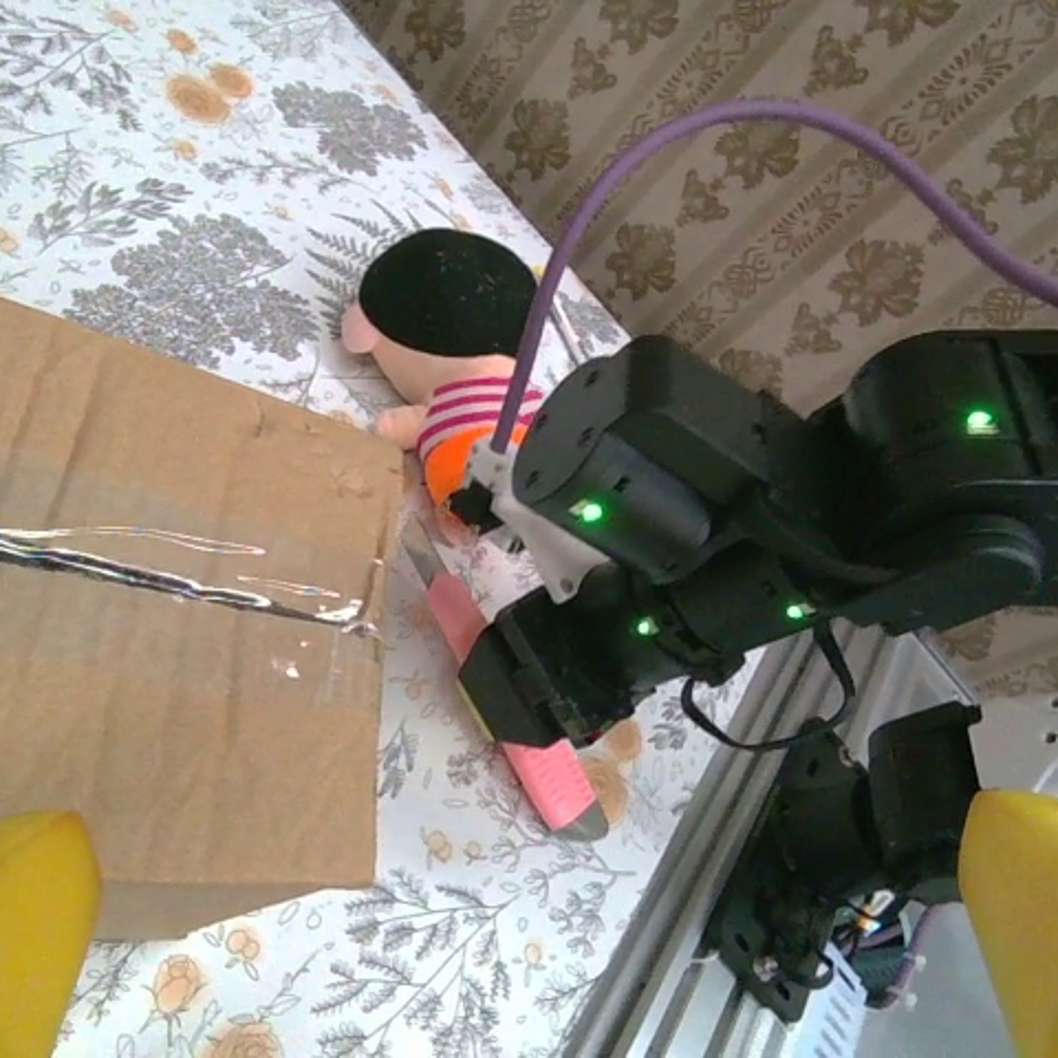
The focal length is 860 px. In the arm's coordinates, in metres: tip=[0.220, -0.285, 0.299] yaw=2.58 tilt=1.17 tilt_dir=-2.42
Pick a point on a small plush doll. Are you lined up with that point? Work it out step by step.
Small plush doll: pixel (437, 314)
Going straight down, the gripper lands at: (195, 993)
Gap right in the picture ≈ 0.084 m
Gap up in the picture ≈ 0.345 m
Picture right, in the arm's axes = (cos(yaw), sin(yaw)) = (cos(2.58), sin(2.58)) = (-0.846, 0.533)
Picture up, in the arm's axes = (-sin(yaw), cos(yaw)) = (-0.533, -0.846)
Move = gap right × picture right + gap up × picture up = 0.084 × (-0.846, 0.533) + 0.345 × (-0.533, -0.846) = (-0.255, -0.247) m
Target = tip + move = (0.220, -0.285) + (-0.255, -0.247) = (-0.035, -0.532) m
Length of the move = √((-0.255)² + (-0.247)²) = 0.355 m
Lined up (within 0.02 m)? 0.355 ≥ 0.02, so no
